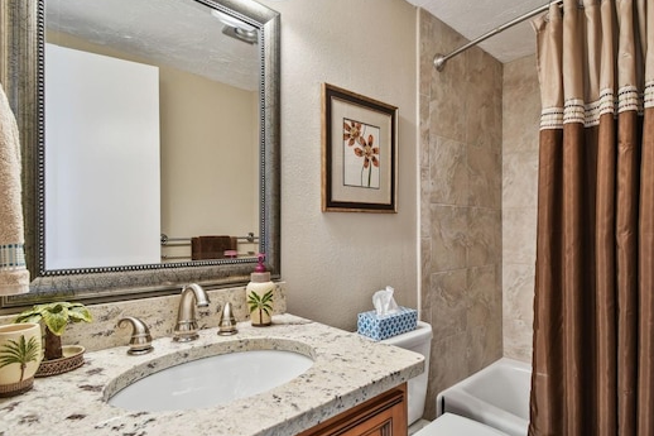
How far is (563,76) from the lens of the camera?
126 cm

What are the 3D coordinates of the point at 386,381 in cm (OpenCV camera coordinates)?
(11, 31, 63)

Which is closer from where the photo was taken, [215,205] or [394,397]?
[394,397]

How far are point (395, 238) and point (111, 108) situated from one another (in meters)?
1.15

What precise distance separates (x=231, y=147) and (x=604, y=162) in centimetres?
124

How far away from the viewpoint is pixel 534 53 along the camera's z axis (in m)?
2.10

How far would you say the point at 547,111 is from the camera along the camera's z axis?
4.20ft

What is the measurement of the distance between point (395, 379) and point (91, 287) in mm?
728

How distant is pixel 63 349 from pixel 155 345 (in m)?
0.17

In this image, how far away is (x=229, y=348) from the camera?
0.87 meters

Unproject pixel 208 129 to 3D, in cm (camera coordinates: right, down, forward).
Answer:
(-35, -26, 106)

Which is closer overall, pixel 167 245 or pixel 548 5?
pixel 167 245

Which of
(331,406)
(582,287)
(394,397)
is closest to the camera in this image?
(331,406)

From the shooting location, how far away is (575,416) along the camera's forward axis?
1.12m

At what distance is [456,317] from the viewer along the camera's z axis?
72.0 inches

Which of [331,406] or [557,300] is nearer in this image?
[331,406]

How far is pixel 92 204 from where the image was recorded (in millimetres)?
872

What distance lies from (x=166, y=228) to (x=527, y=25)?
80.0 inches

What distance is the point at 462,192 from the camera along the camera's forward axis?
1907 millimetres

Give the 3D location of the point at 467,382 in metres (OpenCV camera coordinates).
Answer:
(0.74, 0.86, 1.70)

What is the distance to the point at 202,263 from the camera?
1.02 m

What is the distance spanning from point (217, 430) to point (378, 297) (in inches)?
38.1

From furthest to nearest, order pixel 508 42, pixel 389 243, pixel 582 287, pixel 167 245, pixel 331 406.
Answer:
pixel 508 42 > pixel 389 243 > pixel 582 287 > pixel 167 245 > pixel 331 406
